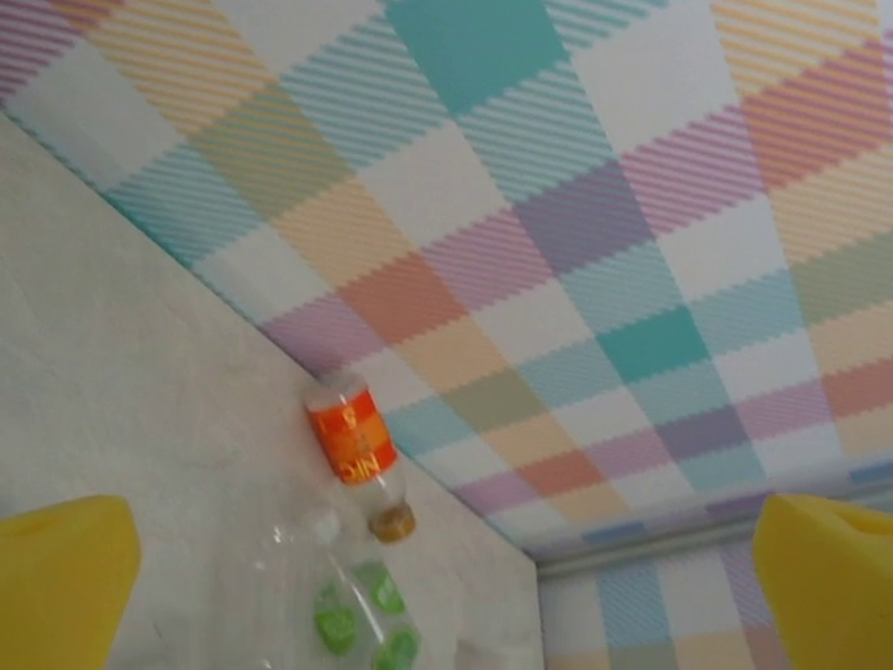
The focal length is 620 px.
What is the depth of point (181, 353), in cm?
47.4
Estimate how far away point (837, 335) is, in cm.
58.2
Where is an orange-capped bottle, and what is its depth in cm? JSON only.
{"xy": [348, 426], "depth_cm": 54.3}
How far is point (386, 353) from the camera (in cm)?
60.9
